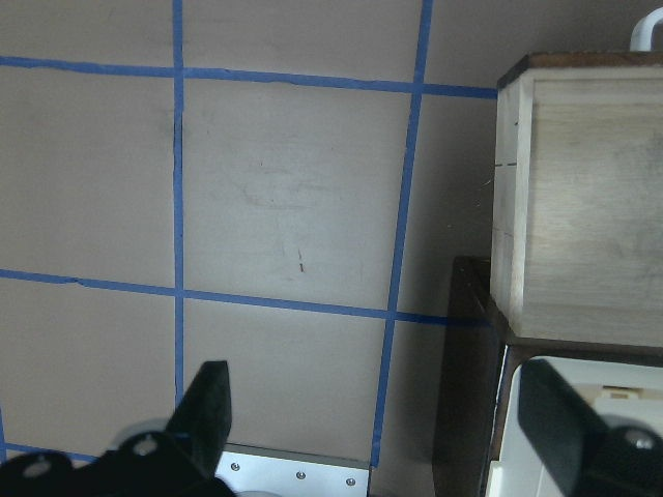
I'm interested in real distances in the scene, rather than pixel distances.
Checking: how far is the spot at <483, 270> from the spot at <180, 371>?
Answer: 36.1 cm.
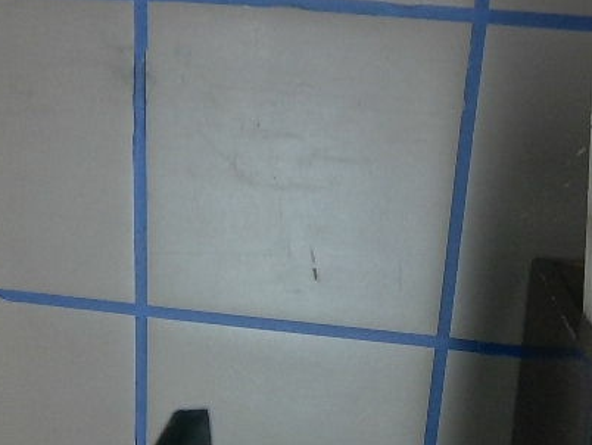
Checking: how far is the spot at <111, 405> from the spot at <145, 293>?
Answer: 10.4 cm.
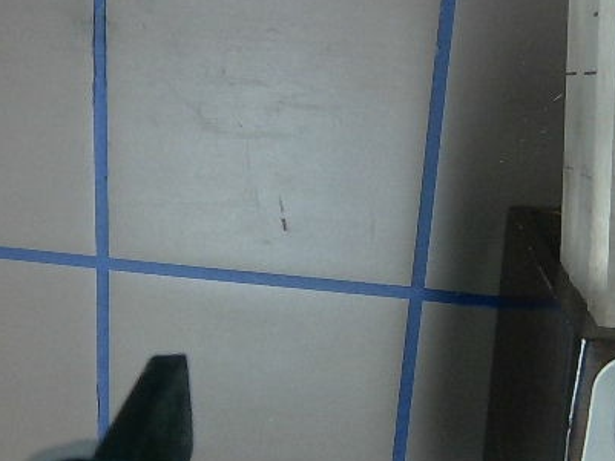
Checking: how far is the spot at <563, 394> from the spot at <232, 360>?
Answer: 30.0 cm.
